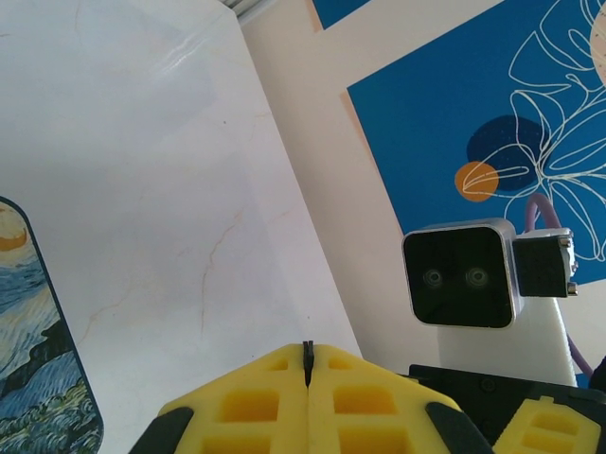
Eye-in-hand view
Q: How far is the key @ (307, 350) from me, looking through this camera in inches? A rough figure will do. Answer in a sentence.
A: It's about 3 in away.
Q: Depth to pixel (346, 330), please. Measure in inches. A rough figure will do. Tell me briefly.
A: Close to 23 in.
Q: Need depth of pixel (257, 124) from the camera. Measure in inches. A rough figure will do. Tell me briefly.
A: 23 in.
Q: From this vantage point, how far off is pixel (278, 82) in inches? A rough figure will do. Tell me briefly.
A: Roughly 27 in from the viewpoint.
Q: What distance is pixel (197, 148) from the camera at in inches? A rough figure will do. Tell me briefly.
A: Close to 17 in.
